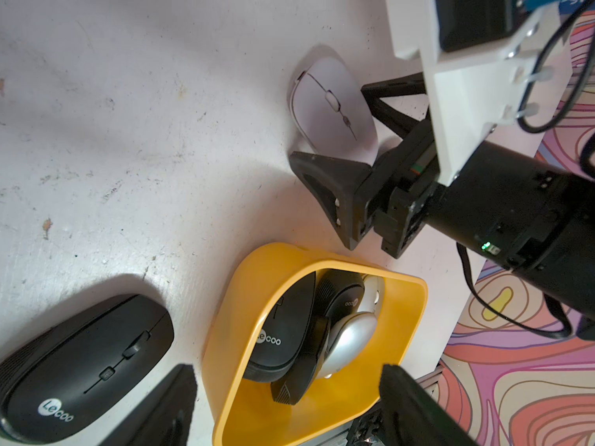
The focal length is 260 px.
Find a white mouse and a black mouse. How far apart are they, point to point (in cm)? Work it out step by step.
White mouse: pixel (330, 110), depth ≈ 20.6 cm
Black mouse: pixel (61, 381), depth ≈ 14.1 cm
Difference across the image ≈ 22.6 cm
Depth difference = 20.6 - 14.1 = 6.5 cm
Distance = √(difference across the image² + depth difference²) = √(22.6² + 6.5²) = 23.5 cm
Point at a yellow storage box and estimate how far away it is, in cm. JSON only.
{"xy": [259, 427], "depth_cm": 22.9}
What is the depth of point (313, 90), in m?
0.193
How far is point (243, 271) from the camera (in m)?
0.200
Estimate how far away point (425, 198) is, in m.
0.158
